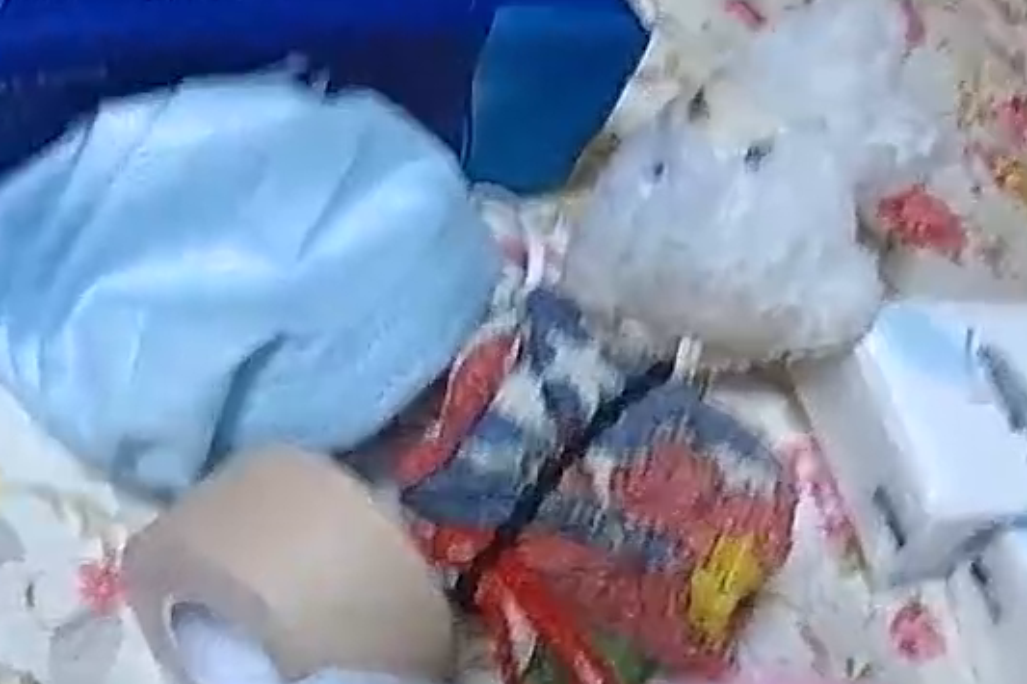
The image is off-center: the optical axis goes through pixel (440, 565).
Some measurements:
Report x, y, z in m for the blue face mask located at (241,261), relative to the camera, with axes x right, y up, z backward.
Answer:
(-0.031, 0.037, -0.219)
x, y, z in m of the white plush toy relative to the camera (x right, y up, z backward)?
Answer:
(0.051, 0.051, -0.262)
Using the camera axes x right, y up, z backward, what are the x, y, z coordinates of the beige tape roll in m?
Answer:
(-0.023, -0.010, -0.196)
